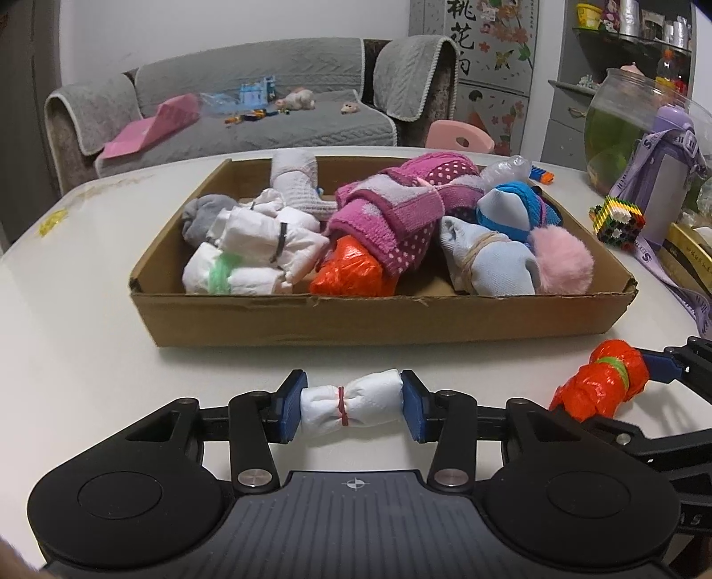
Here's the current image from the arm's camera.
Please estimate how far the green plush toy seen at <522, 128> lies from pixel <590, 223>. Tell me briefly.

I don't see the green plush toy anywhere in the frame.

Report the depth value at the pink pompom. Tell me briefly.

Close to 19.3cm.

